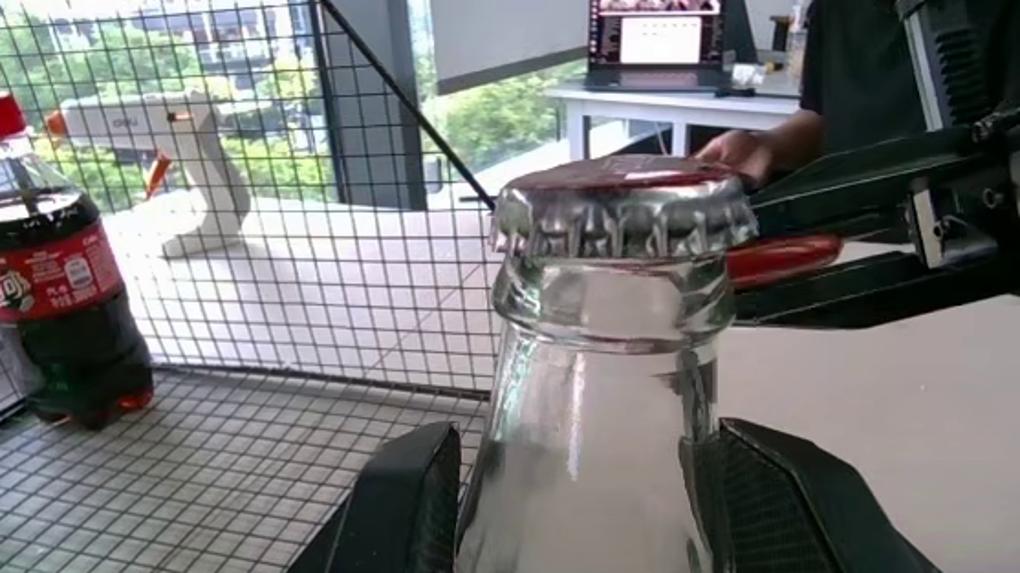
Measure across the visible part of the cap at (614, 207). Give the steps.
True size ≈ 3.1 cm
Edges: (497, 207), (749, 207)
Size in pixels = 749 - 497 = 252 px
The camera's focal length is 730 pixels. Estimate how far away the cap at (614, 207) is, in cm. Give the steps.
Distance = focal length × true size / size in pixels = 730 × 3.1 / 252 = 9.0 cm
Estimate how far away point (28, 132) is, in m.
0.316
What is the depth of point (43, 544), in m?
0.282
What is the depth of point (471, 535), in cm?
10.4
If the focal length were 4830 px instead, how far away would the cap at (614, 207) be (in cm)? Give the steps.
Distance = focal length × true size / size in pixels = 4830 × 3.1 / 252 = 59.4 cm
